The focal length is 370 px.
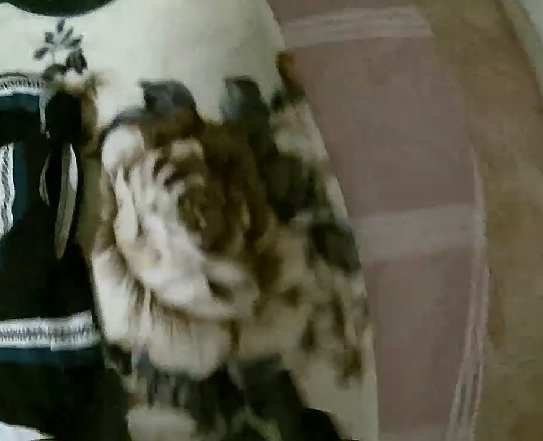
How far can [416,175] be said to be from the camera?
0.604 ft

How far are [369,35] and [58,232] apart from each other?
24.0 cm

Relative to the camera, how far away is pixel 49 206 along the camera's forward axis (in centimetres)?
22.9

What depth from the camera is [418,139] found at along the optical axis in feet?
0.606

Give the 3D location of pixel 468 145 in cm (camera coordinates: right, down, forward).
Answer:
(10.9, -4.5, 18.1)

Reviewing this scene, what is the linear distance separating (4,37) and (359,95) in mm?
334

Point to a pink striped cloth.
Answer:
(428, 211)

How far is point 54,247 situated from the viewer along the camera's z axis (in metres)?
0.229

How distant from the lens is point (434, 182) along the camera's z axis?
0.182 meters

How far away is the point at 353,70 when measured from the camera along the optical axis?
0.191 metres

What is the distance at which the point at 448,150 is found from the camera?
18.2cm

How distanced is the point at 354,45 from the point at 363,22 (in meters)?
0.018

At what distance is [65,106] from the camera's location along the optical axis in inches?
9.22

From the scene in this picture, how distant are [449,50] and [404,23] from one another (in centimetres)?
3.0

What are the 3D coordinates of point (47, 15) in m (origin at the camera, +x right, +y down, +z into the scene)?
(-0.182, -0.195, 0.250)
